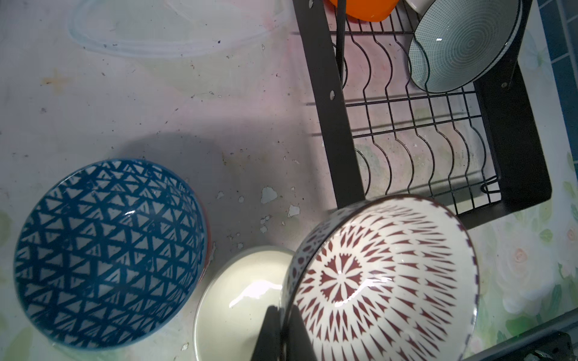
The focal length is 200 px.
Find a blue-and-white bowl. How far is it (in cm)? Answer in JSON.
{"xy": [106, 254], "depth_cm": 16.9}
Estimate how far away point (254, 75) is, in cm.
24.7
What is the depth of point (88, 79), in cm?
20.2
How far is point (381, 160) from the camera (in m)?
0.27
